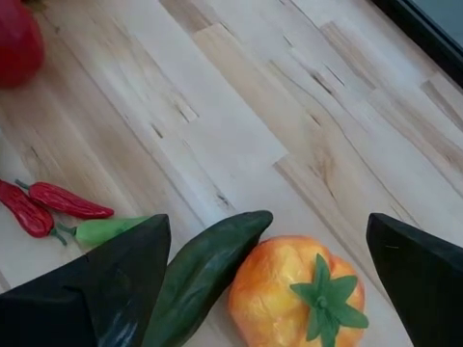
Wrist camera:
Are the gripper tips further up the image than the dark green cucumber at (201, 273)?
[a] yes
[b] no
[a] yes
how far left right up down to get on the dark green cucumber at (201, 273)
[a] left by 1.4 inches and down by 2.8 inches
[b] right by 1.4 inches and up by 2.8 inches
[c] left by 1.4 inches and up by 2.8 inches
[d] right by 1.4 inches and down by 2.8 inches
[a] left by 1.4 inches and down by 2.8 inches
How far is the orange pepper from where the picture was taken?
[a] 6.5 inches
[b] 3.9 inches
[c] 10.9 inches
[a] 6.5 inches
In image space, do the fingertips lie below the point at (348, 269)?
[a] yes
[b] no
[b] no
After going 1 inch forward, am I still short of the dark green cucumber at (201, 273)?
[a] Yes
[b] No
[a] Yes
